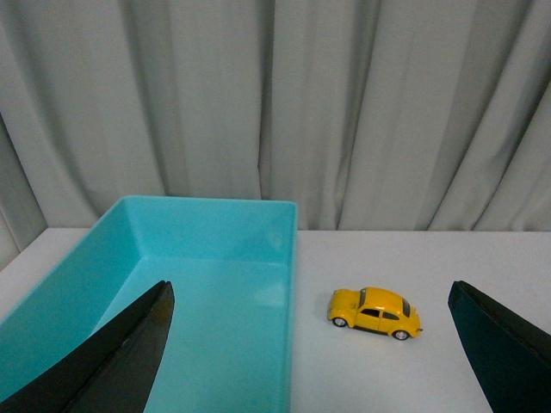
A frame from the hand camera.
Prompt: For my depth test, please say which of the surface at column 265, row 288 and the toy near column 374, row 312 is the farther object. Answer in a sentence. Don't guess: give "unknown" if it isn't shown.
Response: The surface at column 265, row 288 sits farther back.

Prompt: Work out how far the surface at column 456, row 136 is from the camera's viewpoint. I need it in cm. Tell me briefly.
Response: 47.9 cm, roughly.

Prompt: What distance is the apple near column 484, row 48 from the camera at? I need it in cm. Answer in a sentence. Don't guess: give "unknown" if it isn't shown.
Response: unknown

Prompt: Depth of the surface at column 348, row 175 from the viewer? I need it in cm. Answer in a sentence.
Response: The surface at column 348, row 175 sits about 51.4 cm away.

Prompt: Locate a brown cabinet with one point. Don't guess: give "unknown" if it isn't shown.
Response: unknown

